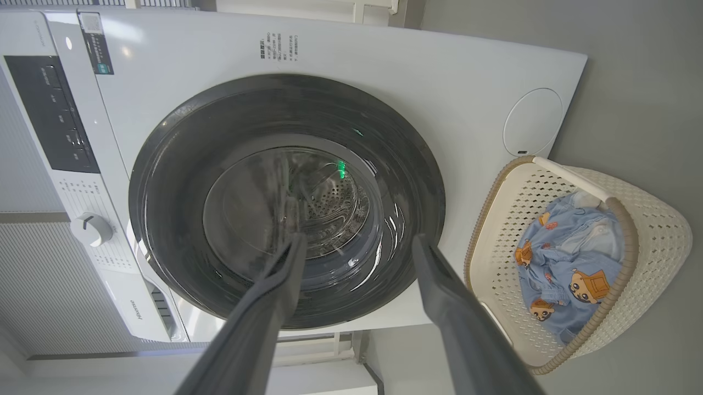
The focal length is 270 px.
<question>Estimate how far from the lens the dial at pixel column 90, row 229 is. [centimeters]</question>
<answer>About 40.3 cm.</answer>
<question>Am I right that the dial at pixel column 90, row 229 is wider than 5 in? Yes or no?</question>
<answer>No.</answer>
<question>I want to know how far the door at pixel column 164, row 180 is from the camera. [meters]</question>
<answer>About 0.356 m.</answer>
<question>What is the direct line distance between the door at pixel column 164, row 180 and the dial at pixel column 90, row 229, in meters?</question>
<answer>About 0.174 m.</answer>
